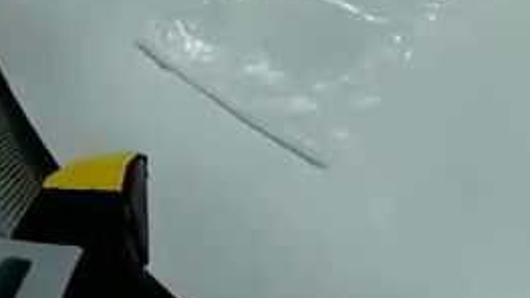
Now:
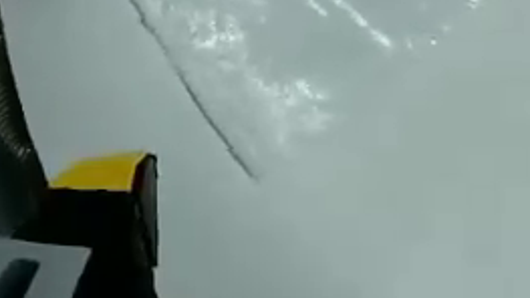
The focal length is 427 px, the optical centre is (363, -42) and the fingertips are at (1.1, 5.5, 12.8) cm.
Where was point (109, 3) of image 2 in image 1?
[123, 58]
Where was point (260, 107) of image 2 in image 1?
[301, 107]
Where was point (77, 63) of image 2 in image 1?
[109, 116]
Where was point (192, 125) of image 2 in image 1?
[243, 140]
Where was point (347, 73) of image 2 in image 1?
[367, 59]
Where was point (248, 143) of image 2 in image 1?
[303, 141]
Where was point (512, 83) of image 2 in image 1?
[517, 31]
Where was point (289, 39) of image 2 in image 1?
[302, 45]
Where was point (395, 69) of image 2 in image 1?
[409, 46]
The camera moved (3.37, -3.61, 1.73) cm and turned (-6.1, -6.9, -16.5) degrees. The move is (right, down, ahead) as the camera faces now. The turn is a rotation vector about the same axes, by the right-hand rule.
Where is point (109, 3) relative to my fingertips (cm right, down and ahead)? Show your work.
Same point in image 1: (123, 58)
Lens distortion: large, but it mostly cancels out here
Corrected for the turn = (123, 58) rotated by (6.1, 6.9, 16.5) degrees = (178, -53)
Disparity in x = 178 - 109 = 69 px
Pixels from centre = 178 - 363 = -185 px
Depth = (focal length * move right - pixels from centre * move ahead) / disparity = (427 * 3.37 - (-185) * 1.73) / 69 = (1438.99 - (-320.05)) / 69 = 1759.04 / 69 = 25.5 cm
Right of the camera: about -17.4 cm
Down from the camera: about 3.1 cm
Offset = (right, down, depth) - fingertips = (-17.4, 3.1, 25.5) - (1.1, 5.5, 12.8) = (-18.5, -2.4, 12.7) cm
Between the fingers? no
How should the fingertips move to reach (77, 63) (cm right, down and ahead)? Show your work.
Same point in image 1: (109, 116)
Lens distortion: too large to triangulate
Depth by eye: about 21.7 cm
Right of the camera: about -17.8 cm
Down from the camera: about 6.5 cm
Offset = (right, down, depth) - fingertips = (-17.8, 6.5, 21.7) - (1.1, 5.5, 12.8) = (-18.9, 1.0, 8.9) cm
Between the fingers? no
